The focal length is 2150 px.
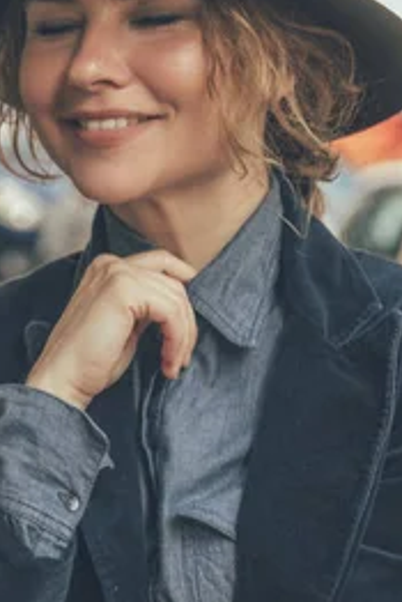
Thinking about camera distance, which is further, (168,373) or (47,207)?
(47,207)

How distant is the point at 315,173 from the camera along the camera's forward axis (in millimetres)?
2020

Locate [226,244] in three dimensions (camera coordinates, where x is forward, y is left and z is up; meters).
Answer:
(1.94, -0.02, 0.05)

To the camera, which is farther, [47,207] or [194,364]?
[47,207]

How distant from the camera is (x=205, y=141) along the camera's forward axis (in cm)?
187

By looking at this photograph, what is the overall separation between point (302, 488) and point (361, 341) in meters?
0.14

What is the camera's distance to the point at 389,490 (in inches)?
70.5

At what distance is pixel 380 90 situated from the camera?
2.01 meters

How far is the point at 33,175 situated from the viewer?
7.09ft

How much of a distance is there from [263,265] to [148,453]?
0.68ft

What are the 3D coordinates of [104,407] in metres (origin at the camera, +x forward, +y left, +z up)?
(1.86, 0.08, -0.09)

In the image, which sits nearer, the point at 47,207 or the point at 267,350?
the point at 267,350

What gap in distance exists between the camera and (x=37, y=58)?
188 centimetres

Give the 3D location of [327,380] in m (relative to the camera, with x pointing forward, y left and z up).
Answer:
(1.83, -0.11, -0.07)

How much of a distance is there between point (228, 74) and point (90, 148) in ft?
0.44

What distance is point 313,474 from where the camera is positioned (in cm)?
180

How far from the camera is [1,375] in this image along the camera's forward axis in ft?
6.29

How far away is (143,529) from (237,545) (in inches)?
3.2

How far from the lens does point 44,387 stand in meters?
1.80

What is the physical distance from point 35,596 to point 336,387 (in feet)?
1.06

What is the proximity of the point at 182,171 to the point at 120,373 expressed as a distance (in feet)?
0.60
